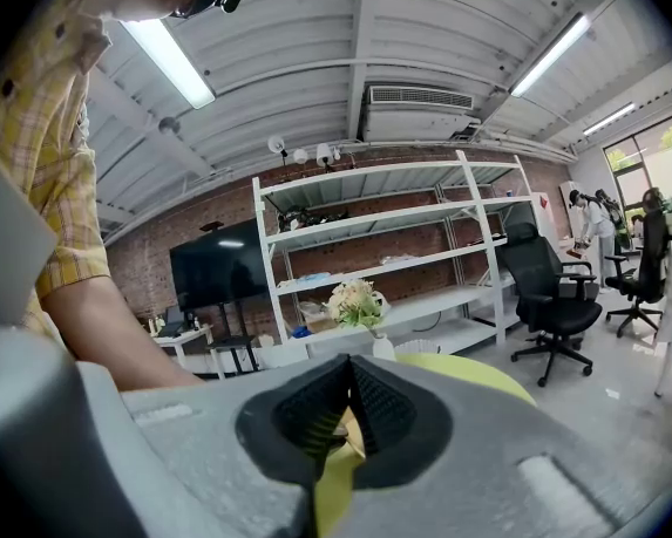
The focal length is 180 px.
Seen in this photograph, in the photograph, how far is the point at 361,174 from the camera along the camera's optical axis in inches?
58.43

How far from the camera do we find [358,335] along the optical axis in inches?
81.39

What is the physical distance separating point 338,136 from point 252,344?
3.178 m

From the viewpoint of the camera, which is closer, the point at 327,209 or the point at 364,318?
the point at 364,318

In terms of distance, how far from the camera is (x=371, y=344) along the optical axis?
80.65 inches

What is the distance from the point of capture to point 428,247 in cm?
212.5

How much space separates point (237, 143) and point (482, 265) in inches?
151.97

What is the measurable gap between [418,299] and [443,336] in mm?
519

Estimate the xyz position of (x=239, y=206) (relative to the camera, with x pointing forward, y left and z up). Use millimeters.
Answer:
(2212, 1323, 852)

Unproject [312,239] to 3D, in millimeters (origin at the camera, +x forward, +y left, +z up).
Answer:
(1839, 247, 308)

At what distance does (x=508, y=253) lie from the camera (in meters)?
1.157

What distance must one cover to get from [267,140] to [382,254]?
2251 mm

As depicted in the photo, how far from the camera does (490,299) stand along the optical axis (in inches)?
81.09

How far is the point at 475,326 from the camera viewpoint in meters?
1.659

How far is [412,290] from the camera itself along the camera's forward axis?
212.4cm

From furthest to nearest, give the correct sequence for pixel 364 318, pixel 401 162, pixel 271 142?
pixel 401 162 → pixel 271 142 → pixel 364 318

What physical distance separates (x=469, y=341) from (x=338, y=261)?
1.694 metres

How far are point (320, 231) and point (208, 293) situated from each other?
137.0 cm

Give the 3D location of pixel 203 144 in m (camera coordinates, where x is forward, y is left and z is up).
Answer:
(1.776, 1.782, 1.653)

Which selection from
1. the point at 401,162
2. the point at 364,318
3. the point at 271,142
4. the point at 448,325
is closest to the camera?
the point at 364,318

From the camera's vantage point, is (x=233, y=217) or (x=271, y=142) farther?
(x=233, y=217)

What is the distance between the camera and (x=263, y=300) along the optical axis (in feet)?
6.978
